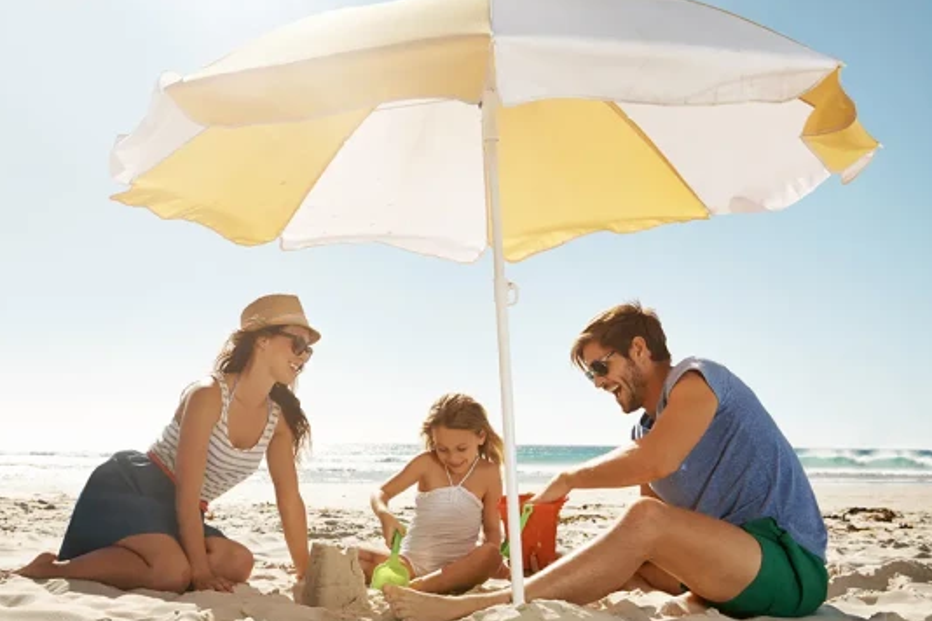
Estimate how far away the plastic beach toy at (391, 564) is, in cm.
397.9
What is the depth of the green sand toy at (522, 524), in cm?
329.1
